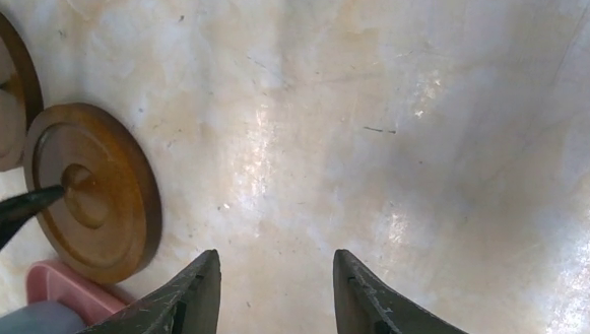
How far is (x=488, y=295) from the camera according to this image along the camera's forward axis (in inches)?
6.55

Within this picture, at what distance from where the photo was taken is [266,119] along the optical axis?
0.196 meters

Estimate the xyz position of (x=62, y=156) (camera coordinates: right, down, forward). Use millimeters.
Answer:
(-137, -6, 257)

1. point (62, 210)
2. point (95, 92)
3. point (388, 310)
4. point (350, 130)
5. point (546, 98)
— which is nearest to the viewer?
point (388, 310)

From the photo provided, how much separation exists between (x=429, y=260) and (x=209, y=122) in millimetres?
117

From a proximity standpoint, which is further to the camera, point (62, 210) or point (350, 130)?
point (62, 210)

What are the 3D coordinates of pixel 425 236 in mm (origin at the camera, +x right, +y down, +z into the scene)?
(52, 27, 173)

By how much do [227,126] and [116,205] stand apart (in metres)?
0.089

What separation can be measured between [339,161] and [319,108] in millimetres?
24

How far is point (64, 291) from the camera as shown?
1.007 feet

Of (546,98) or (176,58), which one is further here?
(176,58)

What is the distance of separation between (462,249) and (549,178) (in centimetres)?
4.0

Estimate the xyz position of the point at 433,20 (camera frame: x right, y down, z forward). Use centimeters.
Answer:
(4.7, -5.0, 15.4)

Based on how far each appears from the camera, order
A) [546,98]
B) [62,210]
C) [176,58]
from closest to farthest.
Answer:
[546,98] < [176,58] < [62,210]

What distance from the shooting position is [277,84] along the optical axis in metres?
0.189

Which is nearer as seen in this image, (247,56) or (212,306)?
(212,306)

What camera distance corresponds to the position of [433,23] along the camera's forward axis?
154mm

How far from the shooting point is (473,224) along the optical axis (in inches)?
6.42

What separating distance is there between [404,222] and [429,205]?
1.3 cm

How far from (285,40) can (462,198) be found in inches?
3.67

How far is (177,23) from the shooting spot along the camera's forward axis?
20.6cm

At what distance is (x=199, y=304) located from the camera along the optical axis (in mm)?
100

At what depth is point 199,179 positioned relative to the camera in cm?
22.4
